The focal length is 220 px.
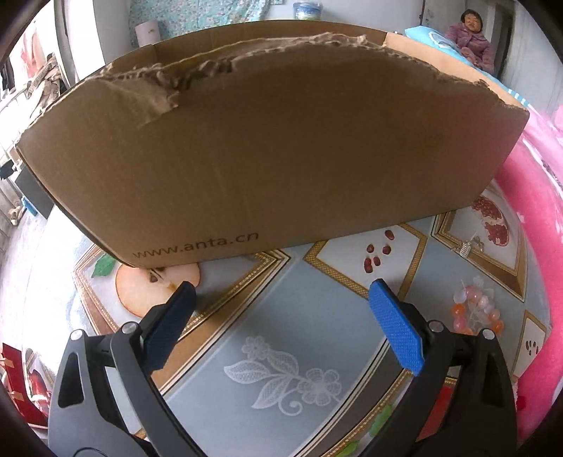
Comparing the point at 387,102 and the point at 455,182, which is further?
the point at 455,182

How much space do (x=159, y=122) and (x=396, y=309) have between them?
11.1cm

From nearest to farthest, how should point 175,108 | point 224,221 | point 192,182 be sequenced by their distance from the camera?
1. point 175,108
2. point 192,182
3. point 224,221

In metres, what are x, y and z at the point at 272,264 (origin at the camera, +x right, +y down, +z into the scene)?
(-0.006, 0.024, 0.126)

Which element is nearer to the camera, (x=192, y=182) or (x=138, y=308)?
(x=192, y=182)

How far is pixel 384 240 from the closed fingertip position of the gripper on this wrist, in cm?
7.3

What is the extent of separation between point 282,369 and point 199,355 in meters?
0.04

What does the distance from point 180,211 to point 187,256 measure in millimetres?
44

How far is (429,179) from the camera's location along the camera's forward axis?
0.09m

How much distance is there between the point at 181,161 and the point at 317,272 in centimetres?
9.4

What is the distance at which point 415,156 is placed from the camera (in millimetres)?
77

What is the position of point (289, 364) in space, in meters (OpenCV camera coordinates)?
(0.004, 0.072, 0.094)

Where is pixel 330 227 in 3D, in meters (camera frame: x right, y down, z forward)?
(0.027, 0.002, 0.118)

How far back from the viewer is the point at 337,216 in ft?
0.36

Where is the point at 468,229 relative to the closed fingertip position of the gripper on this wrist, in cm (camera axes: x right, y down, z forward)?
(16.3, -3.1, 0.7)

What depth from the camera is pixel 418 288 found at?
114 mm

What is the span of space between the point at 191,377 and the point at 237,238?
83 mm

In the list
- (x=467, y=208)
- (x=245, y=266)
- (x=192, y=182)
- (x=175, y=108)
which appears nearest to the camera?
(x=175, y=108)

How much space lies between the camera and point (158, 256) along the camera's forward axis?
0.11 m

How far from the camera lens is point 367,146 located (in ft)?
0.23

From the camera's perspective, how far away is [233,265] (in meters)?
0.13

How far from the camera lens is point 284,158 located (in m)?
0.07

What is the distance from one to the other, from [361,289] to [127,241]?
0.438ft

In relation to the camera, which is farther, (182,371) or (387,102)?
(182,371)

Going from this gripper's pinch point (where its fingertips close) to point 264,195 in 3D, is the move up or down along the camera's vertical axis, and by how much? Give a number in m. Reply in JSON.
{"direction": "up", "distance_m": 0.046}

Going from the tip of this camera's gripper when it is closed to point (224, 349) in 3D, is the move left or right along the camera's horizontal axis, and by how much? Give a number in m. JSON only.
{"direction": "left", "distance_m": 0.030}

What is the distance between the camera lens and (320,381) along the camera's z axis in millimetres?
88
